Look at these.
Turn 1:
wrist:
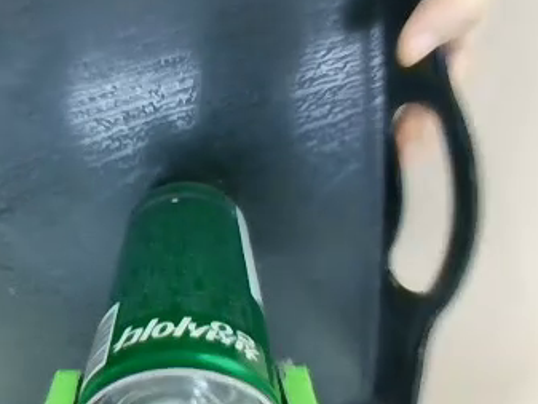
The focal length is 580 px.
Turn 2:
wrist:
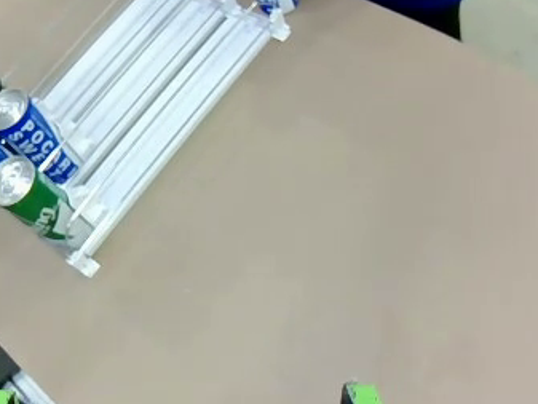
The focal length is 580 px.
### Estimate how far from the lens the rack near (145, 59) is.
approximately 28.2in

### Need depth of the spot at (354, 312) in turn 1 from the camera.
approximately 13.1in

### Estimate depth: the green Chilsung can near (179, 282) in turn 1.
approximately 5.8in

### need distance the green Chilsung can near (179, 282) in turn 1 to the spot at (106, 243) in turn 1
approximately 7.0in

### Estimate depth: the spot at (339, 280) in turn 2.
approximately 22.1in

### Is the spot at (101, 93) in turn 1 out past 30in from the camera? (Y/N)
N

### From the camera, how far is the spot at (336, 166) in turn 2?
approximately 24.0in

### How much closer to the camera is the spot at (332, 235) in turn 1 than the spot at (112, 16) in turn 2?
17.7in

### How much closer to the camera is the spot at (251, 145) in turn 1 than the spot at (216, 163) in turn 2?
13.3in

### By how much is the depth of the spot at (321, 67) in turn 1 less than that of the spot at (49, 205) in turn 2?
9.7in

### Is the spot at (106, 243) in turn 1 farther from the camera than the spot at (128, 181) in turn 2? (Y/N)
N

